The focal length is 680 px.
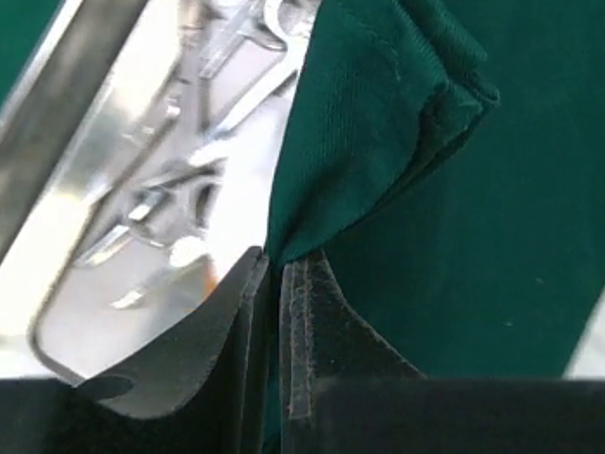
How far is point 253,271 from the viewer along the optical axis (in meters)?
0.126

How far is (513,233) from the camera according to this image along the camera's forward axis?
237 mm

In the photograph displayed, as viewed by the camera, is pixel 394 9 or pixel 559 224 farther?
pixel 559 224

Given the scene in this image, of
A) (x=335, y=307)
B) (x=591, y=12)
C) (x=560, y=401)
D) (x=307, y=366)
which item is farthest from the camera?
(x=591, y=12)

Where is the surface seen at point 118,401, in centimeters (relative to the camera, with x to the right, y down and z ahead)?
(-1.8, 1.7, 6.8)

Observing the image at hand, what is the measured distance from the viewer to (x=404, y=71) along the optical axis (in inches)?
4.53

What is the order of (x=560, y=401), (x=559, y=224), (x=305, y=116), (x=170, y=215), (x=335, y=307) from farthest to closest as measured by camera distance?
(x=170, y=215) > (x=559, y=224) > (x=305, y=116) > (x=335, y=307) > (x=560, y=401)

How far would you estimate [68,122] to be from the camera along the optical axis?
0.294 m

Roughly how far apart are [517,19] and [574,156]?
0.195 ft

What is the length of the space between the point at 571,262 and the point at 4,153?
223 millimetres

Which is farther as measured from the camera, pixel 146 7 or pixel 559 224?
pixel 146 7

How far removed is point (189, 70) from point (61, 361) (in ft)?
0.447

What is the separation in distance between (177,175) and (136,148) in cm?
2.4

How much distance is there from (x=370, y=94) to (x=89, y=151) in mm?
209

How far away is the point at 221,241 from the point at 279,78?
7.8 centimetres

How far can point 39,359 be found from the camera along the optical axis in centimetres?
29.2

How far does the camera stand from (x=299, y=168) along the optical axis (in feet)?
0.432

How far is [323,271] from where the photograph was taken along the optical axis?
0.128 m

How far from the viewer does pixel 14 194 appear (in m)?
0.284

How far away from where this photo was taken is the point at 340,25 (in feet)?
0.404

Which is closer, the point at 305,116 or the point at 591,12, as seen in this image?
the point at 305,116

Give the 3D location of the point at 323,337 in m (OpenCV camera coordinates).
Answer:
(0.003, 0.015, 0.094)

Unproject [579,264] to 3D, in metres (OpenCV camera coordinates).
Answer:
(0.104, 0.014, 0.255)
